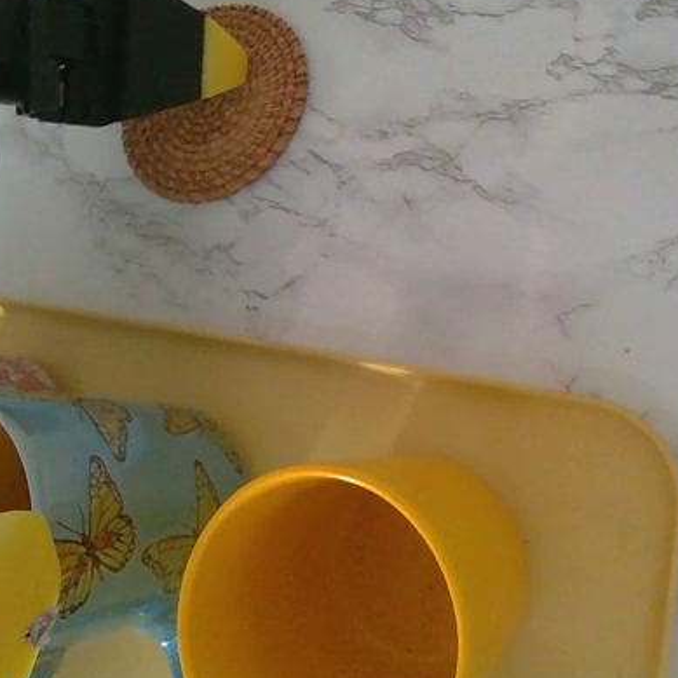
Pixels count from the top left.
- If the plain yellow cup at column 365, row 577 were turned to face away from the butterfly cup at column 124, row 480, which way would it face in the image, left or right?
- Right
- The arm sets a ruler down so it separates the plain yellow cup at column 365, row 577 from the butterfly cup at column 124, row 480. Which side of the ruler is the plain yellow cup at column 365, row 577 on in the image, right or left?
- Right
